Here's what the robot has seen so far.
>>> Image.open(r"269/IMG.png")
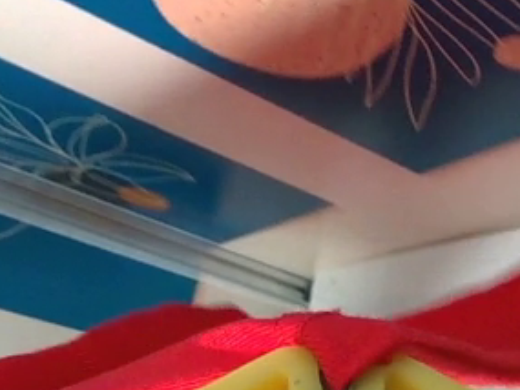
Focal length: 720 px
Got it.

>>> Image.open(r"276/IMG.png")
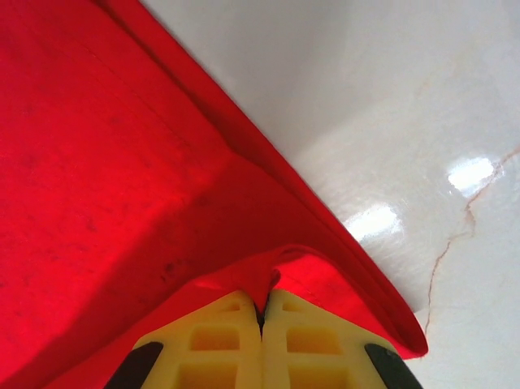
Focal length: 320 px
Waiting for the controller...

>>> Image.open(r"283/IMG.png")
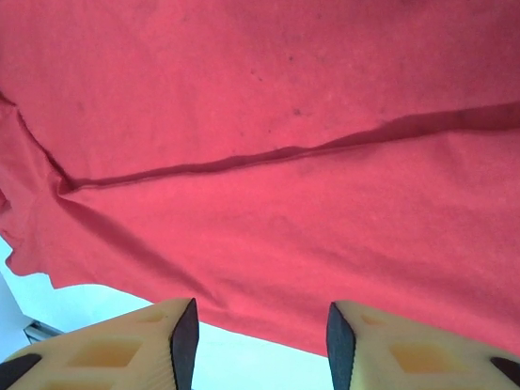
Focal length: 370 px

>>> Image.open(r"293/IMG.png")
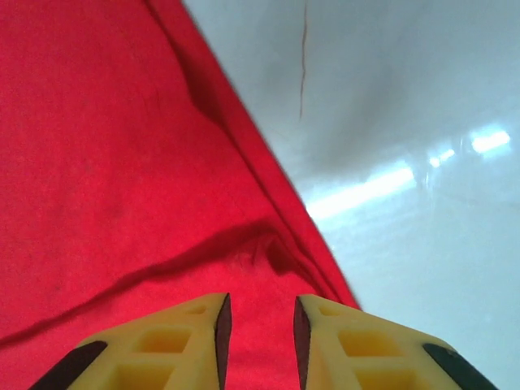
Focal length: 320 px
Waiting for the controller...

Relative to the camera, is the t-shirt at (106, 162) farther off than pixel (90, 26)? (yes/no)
yes

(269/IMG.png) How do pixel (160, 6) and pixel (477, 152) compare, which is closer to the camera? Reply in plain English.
Pixel (160, 6) sits closer.

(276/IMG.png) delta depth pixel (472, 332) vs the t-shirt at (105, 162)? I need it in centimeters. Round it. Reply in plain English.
It's 2 centimetres farther away.

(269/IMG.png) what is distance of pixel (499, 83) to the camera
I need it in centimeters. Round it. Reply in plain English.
Approximately 46 centimetres.

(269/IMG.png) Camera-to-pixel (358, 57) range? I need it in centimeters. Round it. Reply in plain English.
Its depth is about 47 centimetres.

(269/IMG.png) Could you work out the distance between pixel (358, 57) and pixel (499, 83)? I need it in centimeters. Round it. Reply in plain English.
approx 10 centimetres

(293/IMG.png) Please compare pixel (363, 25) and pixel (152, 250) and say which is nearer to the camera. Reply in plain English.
Pixel (363, 25) is nearer the lens.

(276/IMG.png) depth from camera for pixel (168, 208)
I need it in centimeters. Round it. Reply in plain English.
Its depth is about 13 centimetres.

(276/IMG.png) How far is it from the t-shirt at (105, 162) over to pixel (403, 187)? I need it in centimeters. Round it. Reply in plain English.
Estimated: 11 centimetres.

